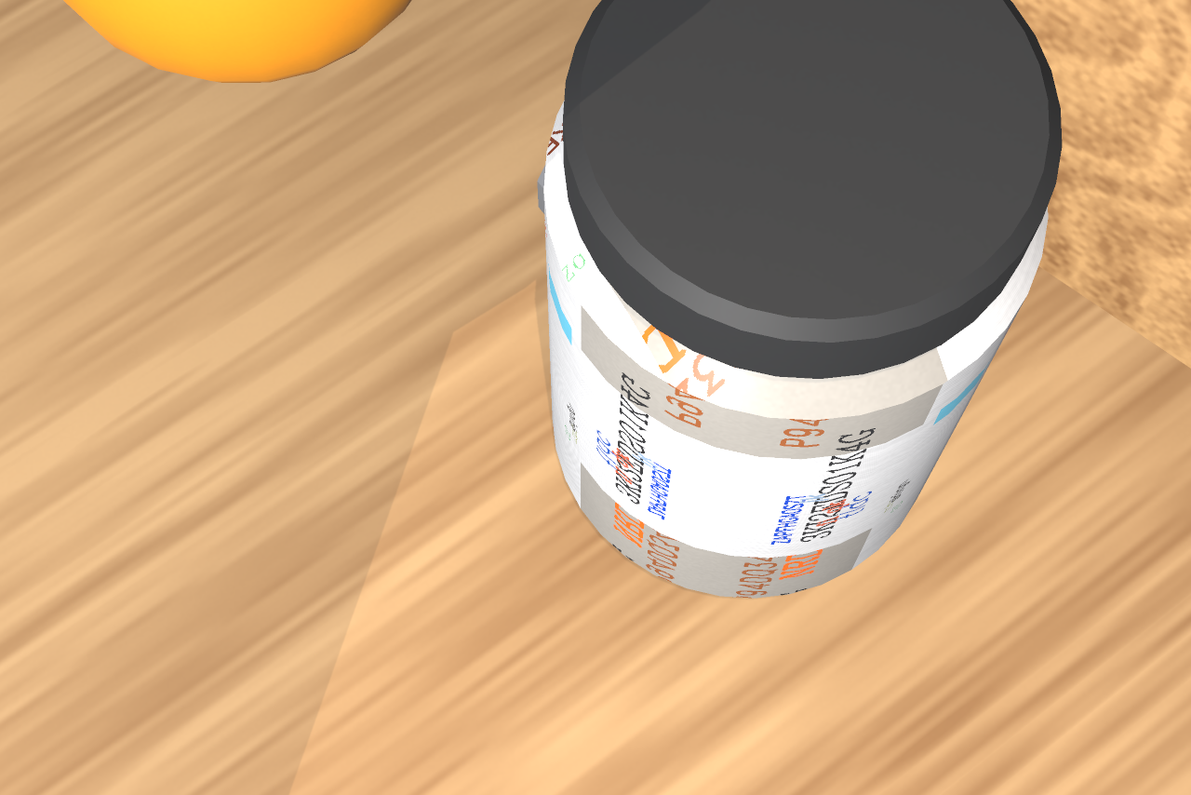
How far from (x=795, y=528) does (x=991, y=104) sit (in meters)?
0.075

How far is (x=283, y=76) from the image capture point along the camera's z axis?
0.322m

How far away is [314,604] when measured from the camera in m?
0.306

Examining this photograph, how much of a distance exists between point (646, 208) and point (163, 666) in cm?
13.6

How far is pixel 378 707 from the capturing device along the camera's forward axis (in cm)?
30.0

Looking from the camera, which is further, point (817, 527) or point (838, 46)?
point (817, 527)

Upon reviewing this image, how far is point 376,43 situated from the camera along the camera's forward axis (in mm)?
347

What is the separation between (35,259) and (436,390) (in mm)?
77

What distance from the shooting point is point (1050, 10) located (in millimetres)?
273

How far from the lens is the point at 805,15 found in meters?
0.223

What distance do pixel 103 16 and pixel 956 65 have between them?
15.3 centimetres

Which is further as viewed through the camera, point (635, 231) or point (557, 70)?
point (557, 70)

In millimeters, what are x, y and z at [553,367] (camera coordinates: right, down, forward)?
(-6, -5, 277)

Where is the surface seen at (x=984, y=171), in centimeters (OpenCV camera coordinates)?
(4.6, -2.7, 21.5)

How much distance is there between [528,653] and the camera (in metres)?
0.304

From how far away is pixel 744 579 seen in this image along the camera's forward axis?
0.956 feet

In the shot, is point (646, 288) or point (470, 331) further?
point (470, 331)

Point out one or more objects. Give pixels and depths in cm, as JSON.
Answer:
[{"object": "jar", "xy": [783, 268], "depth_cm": 21.0}]
